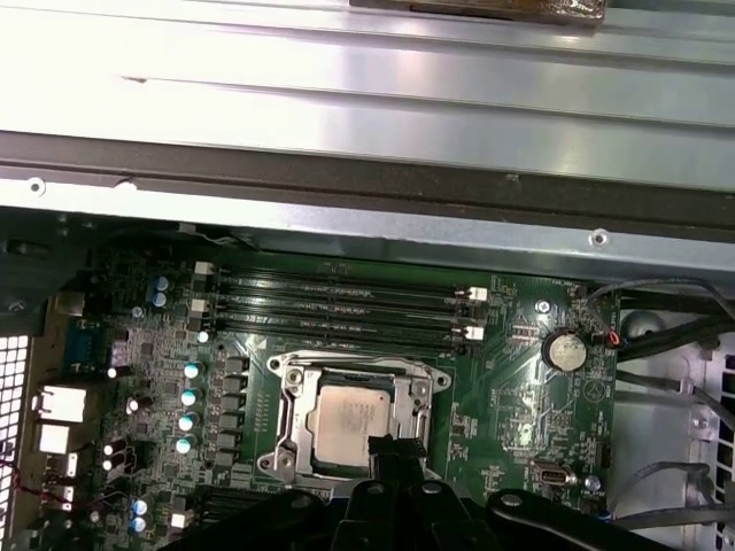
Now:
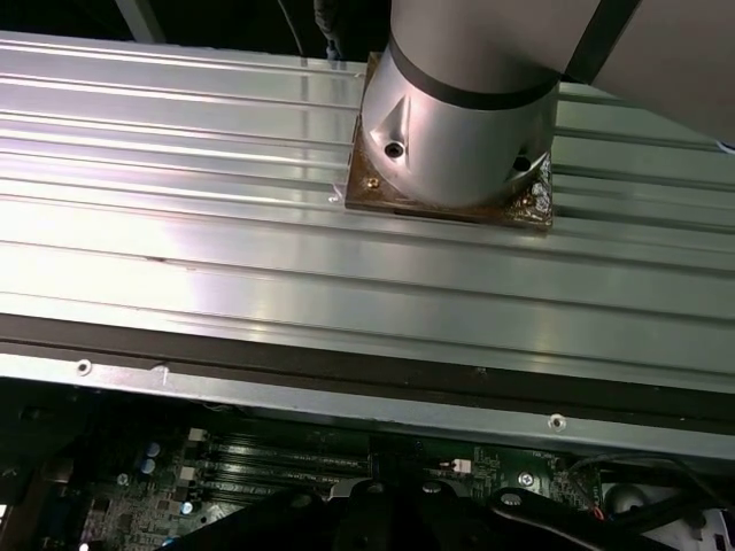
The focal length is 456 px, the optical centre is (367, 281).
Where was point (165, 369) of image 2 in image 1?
[132, 186]
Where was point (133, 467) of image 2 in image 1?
[146, 301]
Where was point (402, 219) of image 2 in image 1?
[418, 18]
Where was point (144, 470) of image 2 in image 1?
[156, 303]
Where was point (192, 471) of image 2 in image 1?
[203, 303]
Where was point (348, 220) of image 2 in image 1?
[354, 22]
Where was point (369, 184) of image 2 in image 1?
out of view
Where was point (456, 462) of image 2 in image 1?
[472, 290]
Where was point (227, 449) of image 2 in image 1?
[237, 282]
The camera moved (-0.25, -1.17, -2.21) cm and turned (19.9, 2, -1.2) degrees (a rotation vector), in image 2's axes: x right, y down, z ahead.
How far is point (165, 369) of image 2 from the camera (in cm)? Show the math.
Same point in image 1: (132, 186)
Lens distortion: small
With the camera's turn undone = (132, 186) rotated by (-19.9, -2, 1.2) degrees = (115, 341)
Disparity in x = 115 - 165 = -50 px
Pixels from centre = 115 - 367 = -252 px
Depth = (focal length * move right - pixels from centre * move ahead) / disparity = (456 * (-0.25) - (-252) * (-2.21)) / (-50) = (-114 - 556.92) / (-50) = -670.92 / (-50) = 13.4 cm
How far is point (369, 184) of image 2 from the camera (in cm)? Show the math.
Same point in image 1: out of view, so can't triangulate
Depth by eye ~ 35.1 cm
